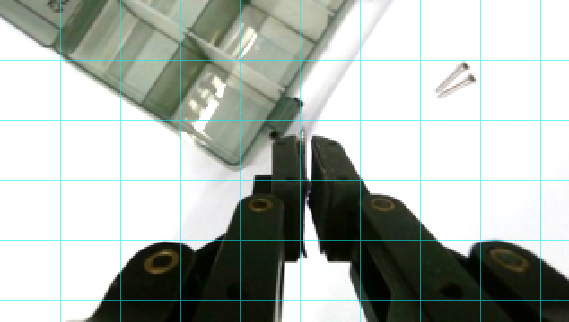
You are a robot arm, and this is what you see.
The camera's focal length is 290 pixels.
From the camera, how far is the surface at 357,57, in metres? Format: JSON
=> {"result_m": 0.194}
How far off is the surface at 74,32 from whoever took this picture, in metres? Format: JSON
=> {"result_m": 0.175}
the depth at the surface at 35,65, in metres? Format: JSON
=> {"result_m": 0.210}
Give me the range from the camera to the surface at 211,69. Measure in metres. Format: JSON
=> {"result_m": 0.200}
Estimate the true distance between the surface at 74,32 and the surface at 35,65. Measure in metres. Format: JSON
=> {"result_m": 0.064}
